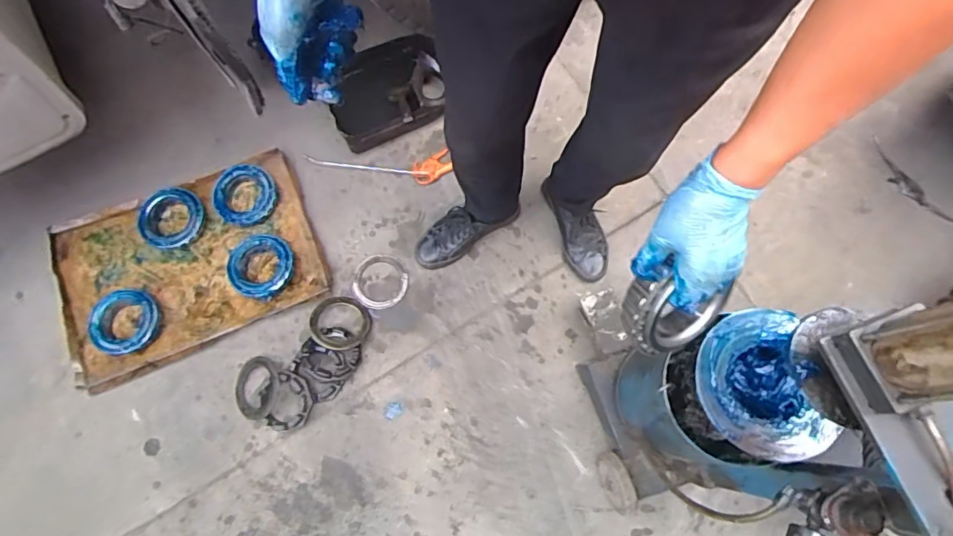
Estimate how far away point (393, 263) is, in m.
1.147
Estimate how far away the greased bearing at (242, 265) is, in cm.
113.6
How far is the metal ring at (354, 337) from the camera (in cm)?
111.0
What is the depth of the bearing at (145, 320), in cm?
112.3
